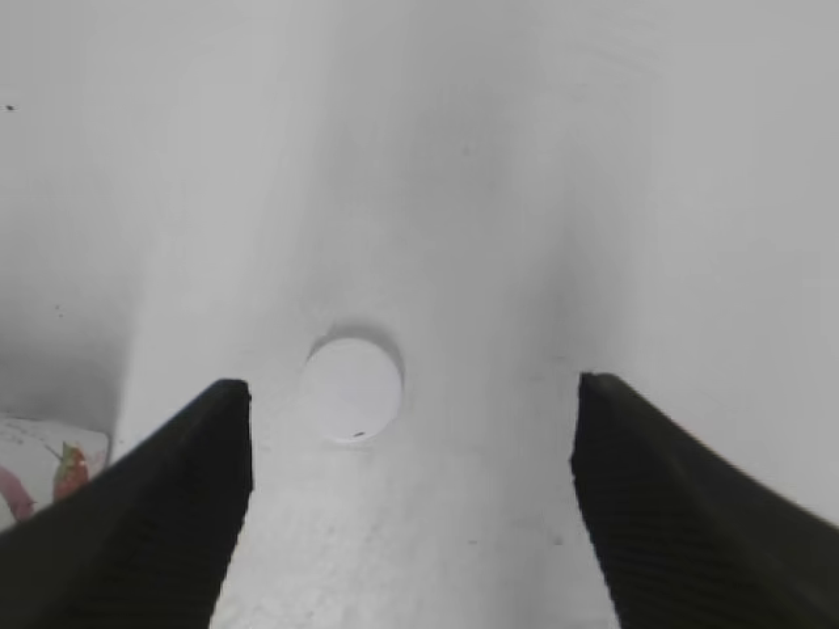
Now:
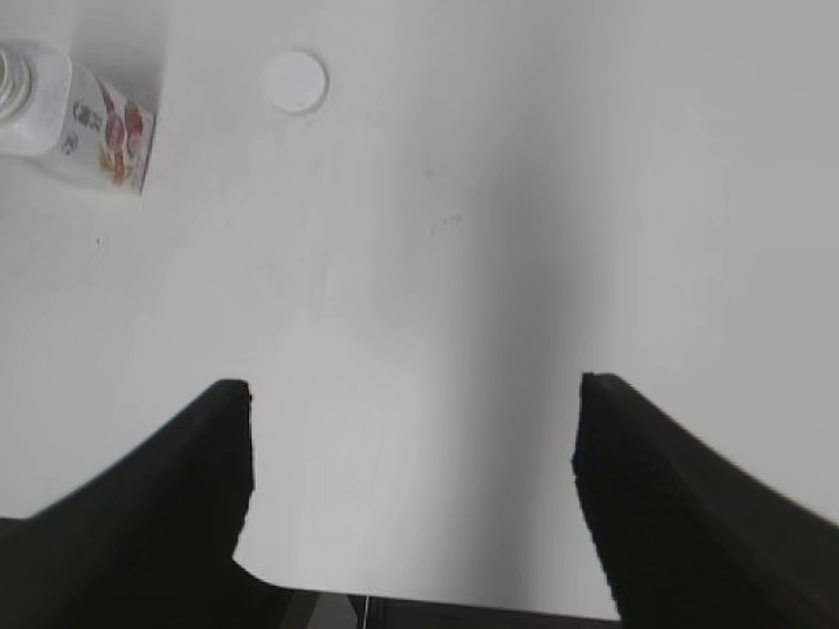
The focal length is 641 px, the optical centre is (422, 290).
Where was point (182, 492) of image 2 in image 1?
on the gripper
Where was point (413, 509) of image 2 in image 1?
out of view
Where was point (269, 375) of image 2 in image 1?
out of view
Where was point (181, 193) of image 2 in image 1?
hidden
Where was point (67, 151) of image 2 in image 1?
out of view
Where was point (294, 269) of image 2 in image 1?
out of view
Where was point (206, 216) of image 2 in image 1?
hidden
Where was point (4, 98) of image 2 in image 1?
out of view
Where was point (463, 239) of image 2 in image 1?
out of view
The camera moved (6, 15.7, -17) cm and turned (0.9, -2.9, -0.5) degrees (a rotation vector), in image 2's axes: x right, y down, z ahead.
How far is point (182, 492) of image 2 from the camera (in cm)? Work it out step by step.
Match in image 1: it moves with the camera, so can't triangulate
Depth: about 8.9 cm
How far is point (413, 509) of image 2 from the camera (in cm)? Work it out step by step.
Match in image 1: out of view, so can't triangulate
Depth: about 38.8 cm
